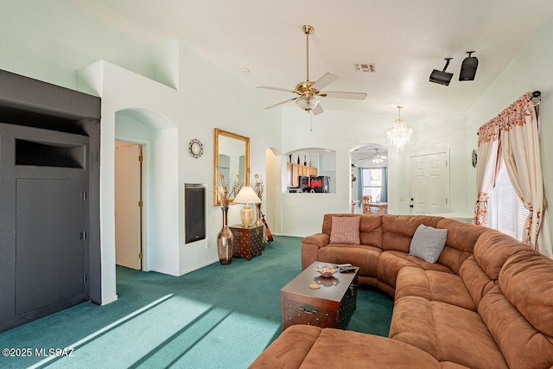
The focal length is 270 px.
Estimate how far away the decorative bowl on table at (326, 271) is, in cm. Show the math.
Edges: (315, 269), (337, 270)
Actual size ≈ 22.6 cm
Apparent size = sqrt((337 - 315)^2 + (270 - 269)^2) = 22 px
Depth = focal length * actual size / apparent size = 270 * 22.6 / 22 = 277.4 cm
